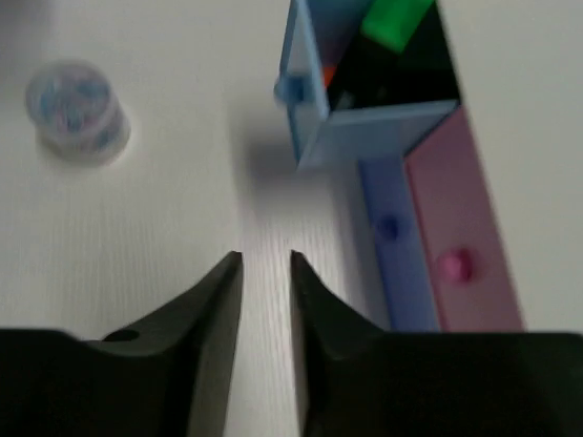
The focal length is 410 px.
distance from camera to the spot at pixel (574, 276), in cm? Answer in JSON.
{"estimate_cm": 18.1}
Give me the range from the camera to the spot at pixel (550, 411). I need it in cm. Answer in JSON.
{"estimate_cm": 3.0}
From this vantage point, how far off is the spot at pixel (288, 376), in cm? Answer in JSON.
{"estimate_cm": 30.6}
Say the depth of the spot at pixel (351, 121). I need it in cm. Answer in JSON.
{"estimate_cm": 19.8}
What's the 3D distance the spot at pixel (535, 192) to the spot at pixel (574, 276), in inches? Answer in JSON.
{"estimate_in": 1.6}
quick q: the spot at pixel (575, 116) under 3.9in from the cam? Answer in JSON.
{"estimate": false}
